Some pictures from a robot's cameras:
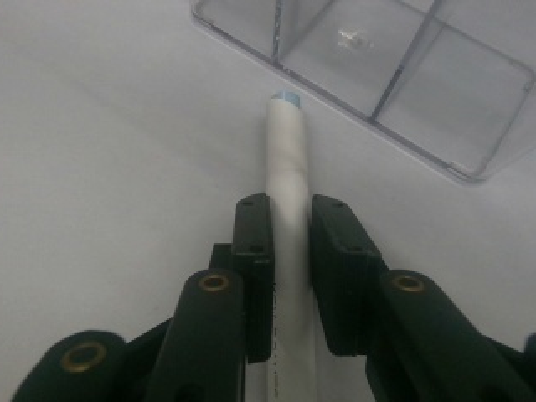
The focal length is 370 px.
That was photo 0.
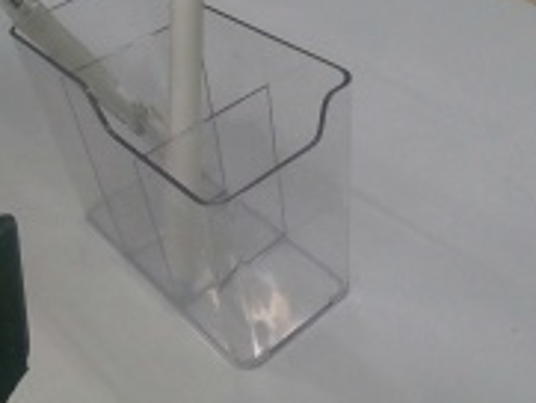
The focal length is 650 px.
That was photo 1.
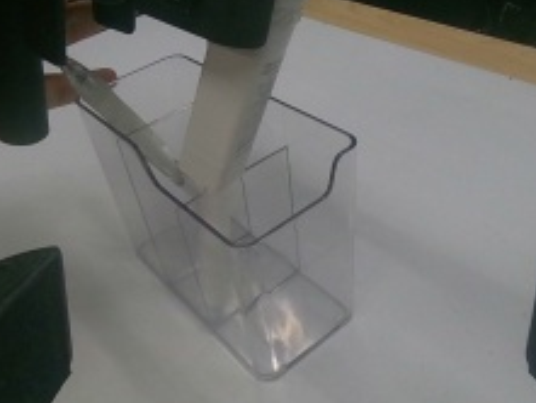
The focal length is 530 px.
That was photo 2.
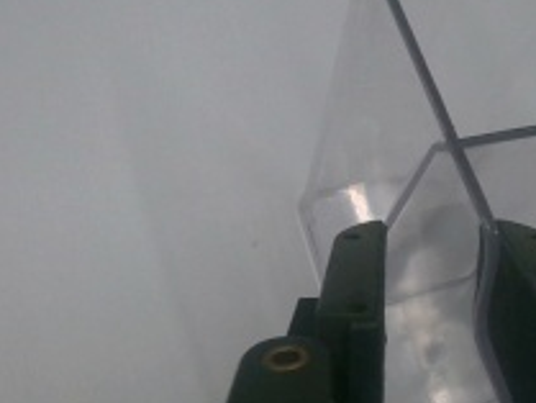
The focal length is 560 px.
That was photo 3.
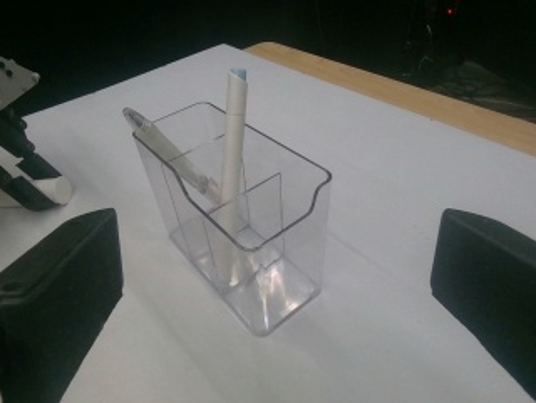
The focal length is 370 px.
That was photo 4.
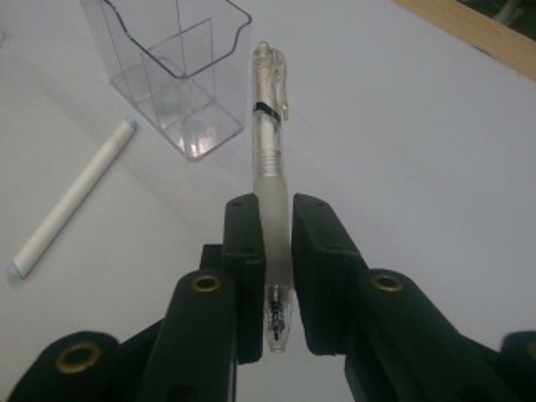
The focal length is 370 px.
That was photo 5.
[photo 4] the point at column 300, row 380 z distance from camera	8.5 in
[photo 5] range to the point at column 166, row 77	8.7 in
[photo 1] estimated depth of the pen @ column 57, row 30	8.5 in
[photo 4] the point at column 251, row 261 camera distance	7.1 in
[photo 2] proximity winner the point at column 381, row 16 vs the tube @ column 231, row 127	The tube @ column 231, row 127
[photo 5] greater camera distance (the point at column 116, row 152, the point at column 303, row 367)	The point at column 116, row 152
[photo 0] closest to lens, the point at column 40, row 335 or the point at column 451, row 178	The point at column 40, row 335
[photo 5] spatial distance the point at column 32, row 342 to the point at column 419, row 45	17.0 in
